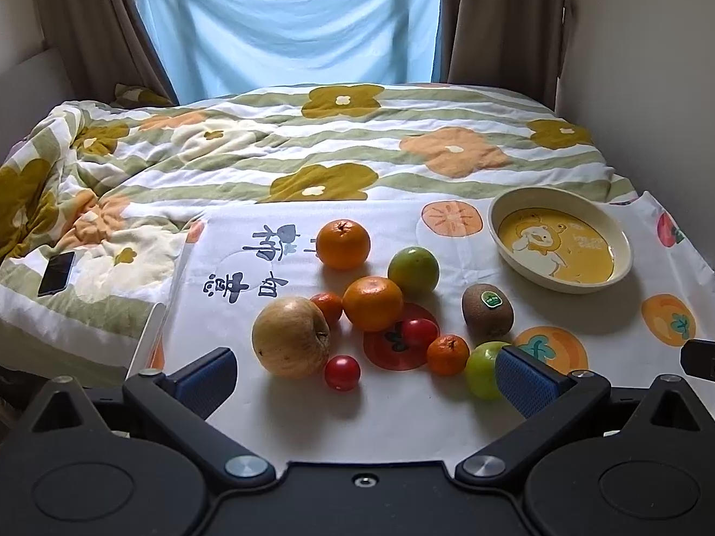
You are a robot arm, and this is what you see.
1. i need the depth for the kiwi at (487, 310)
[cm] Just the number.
37.0
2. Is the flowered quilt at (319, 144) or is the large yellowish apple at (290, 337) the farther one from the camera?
flowered quilt
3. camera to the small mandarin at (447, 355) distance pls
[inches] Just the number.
13.6
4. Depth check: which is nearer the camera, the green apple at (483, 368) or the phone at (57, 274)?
green apple
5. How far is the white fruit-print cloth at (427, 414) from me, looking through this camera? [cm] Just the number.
32.9
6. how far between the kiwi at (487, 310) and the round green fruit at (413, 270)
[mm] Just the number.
85
